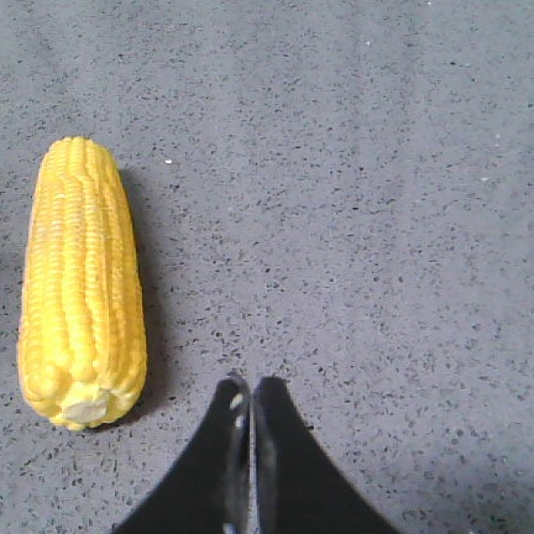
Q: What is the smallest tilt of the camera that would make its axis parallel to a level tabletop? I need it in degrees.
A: approx. 51°
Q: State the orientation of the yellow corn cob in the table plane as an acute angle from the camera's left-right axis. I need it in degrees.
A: approx. 79°
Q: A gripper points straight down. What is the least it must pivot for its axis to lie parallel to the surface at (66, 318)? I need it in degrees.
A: approx. 85°
